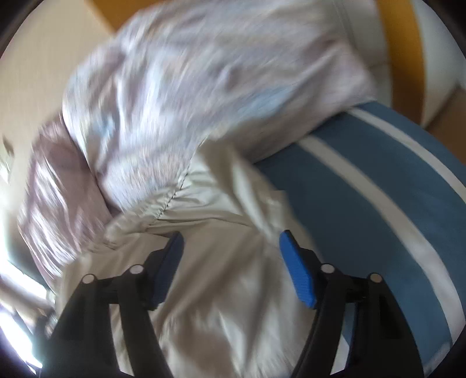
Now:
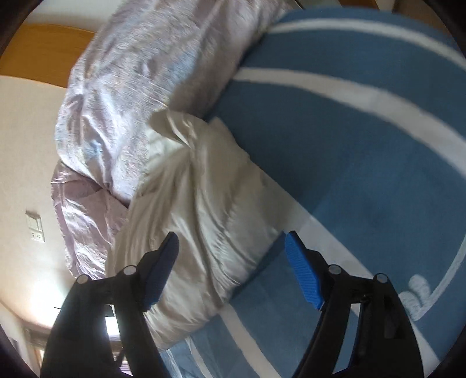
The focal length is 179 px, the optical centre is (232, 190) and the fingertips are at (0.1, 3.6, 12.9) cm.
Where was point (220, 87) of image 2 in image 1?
[283, 144]
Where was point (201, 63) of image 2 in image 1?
[284, 111]
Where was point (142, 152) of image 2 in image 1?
[161, 169]
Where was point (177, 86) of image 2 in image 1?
[245, 120]
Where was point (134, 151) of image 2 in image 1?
[153, 161]
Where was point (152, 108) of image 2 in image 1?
[202, 127]
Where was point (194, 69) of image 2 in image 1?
[274, 114]
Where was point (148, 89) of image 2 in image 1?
[211, 102]
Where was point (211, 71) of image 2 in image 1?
[287, 123]
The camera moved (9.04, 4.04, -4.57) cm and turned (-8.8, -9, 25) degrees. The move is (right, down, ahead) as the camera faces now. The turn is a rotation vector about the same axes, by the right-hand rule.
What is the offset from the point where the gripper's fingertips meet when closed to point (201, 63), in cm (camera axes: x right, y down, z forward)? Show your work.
Same point in image 1: (284, 111)
Lens distortion: too large to triangulate
Estimated depth ≈ 23.3 cm
Right of the camera ≈ -5.0 cm
Down from the camera ≈ -20.5 cm
From the fingertips = (right, down, depth) − fingertips = (-5.0, -20.5, 23.3) − (0.1, 3.6, 12.9) = (-5.1, -24.1, 10.4) cm
Between the fingers? no
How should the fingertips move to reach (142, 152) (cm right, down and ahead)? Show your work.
Same point in image 1: (161, 169)
Lens distortion: too large to triangulate
Estimated depth ≈ 29.4 cm
Right of the camera ≈ -16.5 cm
Down from the camera ≈ -6.9 cm
From the fingertips = (right, down, depth) − fingertips = (-16.5, -6.9, 29.4) − (0.1, 3.6, 12.9) = (-16.6, -10.5, 16.5) cm
Between the fingers? no
